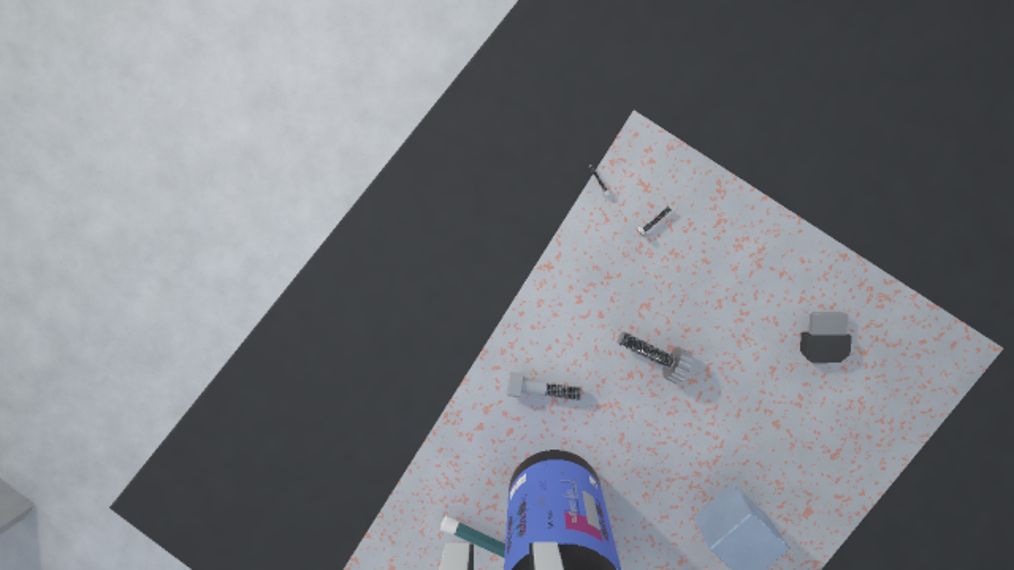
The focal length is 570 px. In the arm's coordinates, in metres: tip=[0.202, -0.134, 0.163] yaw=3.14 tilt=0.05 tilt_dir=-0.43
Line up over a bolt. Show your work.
Bolt: pixel (539, 388)
Going straight down, the gripper lands at: (516, 337)
Offset right in the image ~ 0.016 m
Offset up in the image ~ -0.033 m
Image right, in the arm's axes = (cos(yaw), sin(yaw)) = (cos(3.14), sin(3.14)) = (-1.000, 0.002)
Image up, in the arm's axes = (-sin(yaw), cos(yaw)) = (-0.002, -1.000)
Move = offset right * image right + offset up * image up = 0.016 * (-1.000, 0.002) + (-0.033) * (-0.002, -1.000) = (-0.016, 0.033) m
Goal = tip + move = (0.202, -0.134) + (-0.016, 0.033) = (0.186, -0.101) m
Length of the move = sqrt((-0.016)**2 + 0.033**2) = 0.037 m
Lined up already (within 0.02 m)? 0.037 >= 0.02, so no
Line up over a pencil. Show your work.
Pencil: pixel (472, 535)
Going straight down, the gripper lands at: (516, 337)
Offset right in the image ~ -0.032 m
Offset up in the image ~ -0.148 m
Image right, in the arm's axes = (cos(yaw), sin(yaw)) = (cos(3.14), sin(3.14)) = (-1.000, 0.002)
Image up, in the arm's axes = (-sin(yaw), cos(yaw)) = (-0.002, -1.000)
Move = offset right * image right + offset up * image up = -0.032 * (-1.000, 0.002) + (-0.148) * (-0.002, -1.000) = (0.032, 0.148) m
Goal = tip + move = (0.202, -0.134) + (0.032, 0.148) = (0.234, 0.014) m
Length of the move = sqrt(0.032**2 + 0.148**2) = 0.151 m
Lined up already (within 0.02 m)? 0.151 >= 0.02, so no
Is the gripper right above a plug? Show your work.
Plug: pixel (826, 338)
Going straight down, the gripper lands at: (516, 337)
Offset right in the image ~ 0.206 m
Offset up in the image ~ 0.004 m
Image right, in the arm's axes = (cos(yaw), sin(yaw)) = (cos(3.14), sin(3.14)) = (-1.000, 0.002)
Image up, in the arm's axes = (-sin(yaw), cos(yaw)) = (-0.002, -1.000)
Move = offset right * image right + offset up * image up = 0.206 * (-1.000, 0.002) + 0.004 * (-0.002, -1.000) = (-0.206, -0.004) m
Goal = tip + move = (0.202, -0.134) + (-0.206, -0.004) = (-0.004, -0.138) m
Length of the move = sqrt((-0.206)**2 + (-0.004)**2) = 0.206 m
Lined up (within 0.02 m)? 0.206 >= 0.02, so no
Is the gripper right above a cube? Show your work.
Cube: pixel (740, 532)
Going straight down, the gripper lands at: (516, 337)
Offset right in the image ~ 0.149 m
Offset up in the image ~ -0.123 m
Image right, in the arm's axes = (cos(yaw), sin(yaw)) = (cos(3.14), sin(3.14)) = (-1.000, 0.002)
Image up, in the arm's axes = (-sin(yaw), cos(yaw)) = (-0.002, -1.000)
Move = offset right * image right + offset up * image up = 0.149 * (-1.000, 0.002) + (-0.123) * (-0.002, -1.000) = (-0.149, 0.123) m
Goal = tip + move = (0.202, -0.134) + (-0.149, 0.123) = (0.053, -0.011) m
Length of the move = sqrt((-0.149)**2 + 0.123**2) = 0.193 m
Lined up (within 0.02 m)? 0.193 >= 0.02, so no
